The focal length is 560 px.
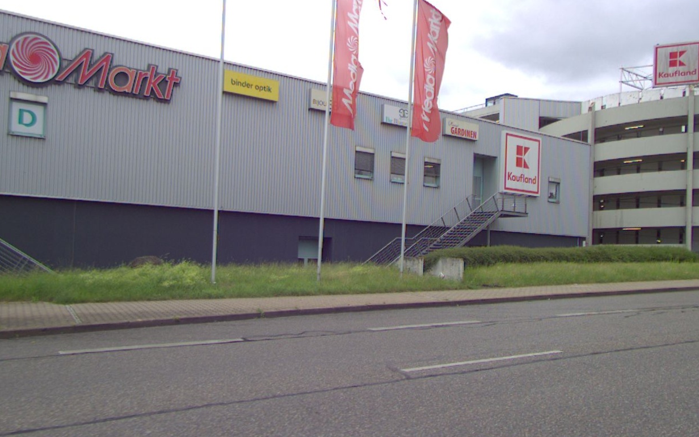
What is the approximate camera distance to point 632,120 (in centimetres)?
5149

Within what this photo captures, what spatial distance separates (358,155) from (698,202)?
97.5ft

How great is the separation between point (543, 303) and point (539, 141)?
28.9 meters

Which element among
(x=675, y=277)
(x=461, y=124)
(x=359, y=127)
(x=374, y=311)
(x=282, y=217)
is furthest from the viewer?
(x=461, y=124)

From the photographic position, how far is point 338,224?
31.0 m

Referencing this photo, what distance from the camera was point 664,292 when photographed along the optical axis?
758 inches

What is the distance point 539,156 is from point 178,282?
1316 inches

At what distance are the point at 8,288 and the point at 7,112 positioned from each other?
1141 cm

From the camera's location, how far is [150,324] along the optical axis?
10370mm

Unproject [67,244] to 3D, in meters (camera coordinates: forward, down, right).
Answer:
(22.52, 1.05, -11.84)

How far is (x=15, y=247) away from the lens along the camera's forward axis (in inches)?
748

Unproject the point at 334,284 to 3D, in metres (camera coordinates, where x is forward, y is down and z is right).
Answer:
(16.63, 1.89, -0.48)

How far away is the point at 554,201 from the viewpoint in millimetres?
42832

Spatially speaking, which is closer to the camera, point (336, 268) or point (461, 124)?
point (336, 268)

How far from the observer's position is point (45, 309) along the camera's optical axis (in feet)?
35.6

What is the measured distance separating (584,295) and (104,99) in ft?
65.3

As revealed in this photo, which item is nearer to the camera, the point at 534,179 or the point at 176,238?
the point at 176,238

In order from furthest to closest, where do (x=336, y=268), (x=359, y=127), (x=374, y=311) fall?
(x=359, y=127) > (x=336, y=268) > (x=374, y=311)

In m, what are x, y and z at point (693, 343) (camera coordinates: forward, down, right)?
(8.83, 1.81, 5.13)

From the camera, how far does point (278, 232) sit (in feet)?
94.1

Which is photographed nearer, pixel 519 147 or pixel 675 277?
pixel 675 277

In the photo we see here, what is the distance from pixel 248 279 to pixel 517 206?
28641mm

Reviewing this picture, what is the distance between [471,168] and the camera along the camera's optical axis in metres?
39.1
